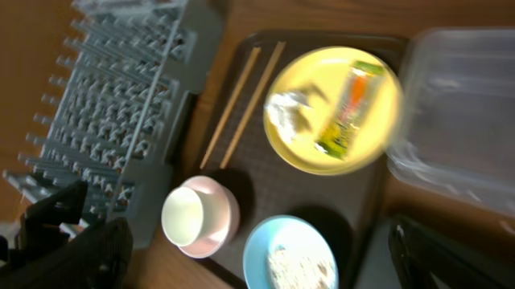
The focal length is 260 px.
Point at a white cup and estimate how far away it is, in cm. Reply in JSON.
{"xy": [191, 208], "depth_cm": 36.6}
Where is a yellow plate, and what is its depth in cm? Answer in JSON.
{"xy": [319, 68], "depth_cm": 39.8}
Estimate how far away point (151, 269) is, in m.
0.485
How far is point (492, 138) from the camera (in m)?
0.281
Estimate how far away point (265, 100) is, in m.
0.436
